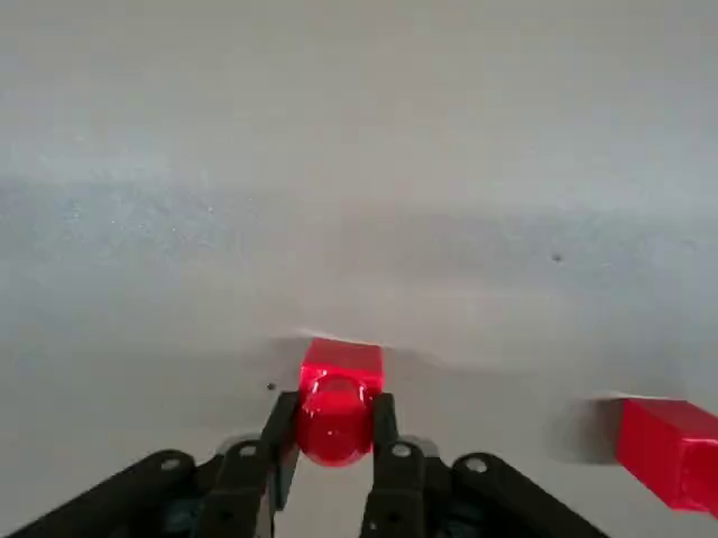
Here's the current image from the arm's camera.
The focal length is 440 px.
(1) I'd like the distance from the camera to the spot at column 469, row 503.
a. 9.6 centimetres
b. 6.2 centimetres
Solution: a
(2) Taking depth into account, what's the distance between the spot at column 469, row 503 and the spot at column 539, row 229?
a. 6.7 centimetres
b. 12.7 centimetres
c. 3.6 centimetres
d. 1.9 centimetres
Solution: b
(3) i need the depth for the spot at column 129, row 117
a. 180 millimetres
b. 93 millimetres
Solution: a
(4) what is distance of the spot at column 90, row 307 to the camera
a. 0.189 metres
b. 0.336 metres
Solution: a
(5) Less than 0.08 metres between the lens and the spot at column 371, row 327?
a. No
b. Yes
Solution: a
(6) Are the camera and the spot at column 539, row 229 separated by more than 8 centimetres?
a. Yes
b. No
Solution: a
